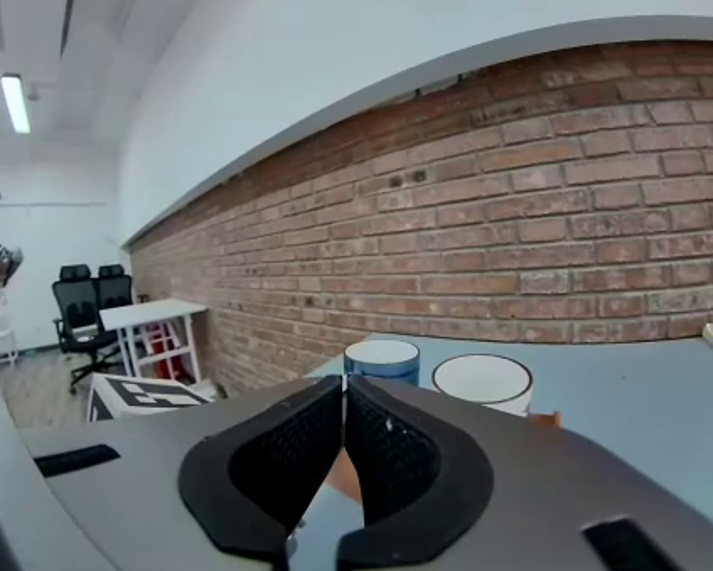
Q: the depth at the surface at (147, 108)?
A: 1650 mm.
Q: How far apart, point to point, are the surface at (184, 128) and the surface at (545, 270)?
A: 1747 mm.
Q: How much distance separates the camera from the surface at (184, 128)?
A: 1104 mm.
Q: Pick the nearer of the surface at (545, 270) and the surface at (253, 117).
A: The surface at (545, 270).
